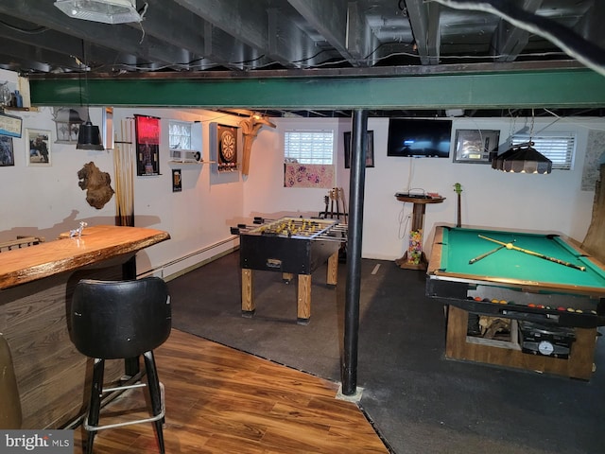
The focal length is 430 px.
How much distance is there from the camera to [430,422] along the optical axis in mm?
2756

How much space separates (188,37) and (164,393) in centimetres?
231

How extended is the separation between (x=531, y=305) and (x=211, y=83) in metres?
2.73

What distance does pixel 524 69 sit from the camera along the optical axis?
223 centimetres

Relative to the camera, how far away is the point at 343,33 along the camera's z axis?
6.86 ft

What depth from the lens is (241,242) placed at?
434 centimetres

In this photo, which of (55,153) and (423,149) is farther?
(423,149)

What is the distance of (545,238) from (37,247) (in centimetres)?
485

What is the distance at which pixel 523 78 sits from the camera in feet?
7.52

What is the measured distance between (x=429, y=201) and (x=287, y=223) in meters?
2.25

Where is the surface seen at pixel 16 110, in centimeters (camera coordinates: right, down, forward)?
(-219, -89, 326)

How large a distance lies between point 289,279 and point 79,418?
132 inches

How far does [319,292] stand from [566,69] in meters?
3.66

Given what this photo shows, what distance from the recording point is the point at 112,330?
2.05 metres

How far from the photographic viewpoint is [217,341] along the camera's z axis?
3.84 metres

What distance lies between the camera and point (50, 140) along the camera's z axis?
374cm

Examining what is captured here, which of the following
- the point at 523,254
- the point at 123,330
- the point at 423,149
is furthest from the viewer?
the point at 423,149

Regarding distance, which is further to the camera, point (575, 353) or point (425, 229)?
point (425, 229)

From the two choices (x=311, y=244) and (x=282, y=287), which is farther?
(x=282, y=287)

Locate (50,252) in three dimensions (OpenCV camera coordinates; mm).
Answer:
(-1268, 126, 2148)

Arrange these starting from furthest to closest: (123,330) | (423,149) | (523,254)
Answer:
(423,149) > (523,254) > (123,330)

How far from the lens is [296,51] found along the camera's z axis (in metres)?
2.51

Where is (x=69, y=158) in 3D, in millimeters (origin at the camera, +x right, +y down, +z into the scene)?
(-2169, -638, 3973)
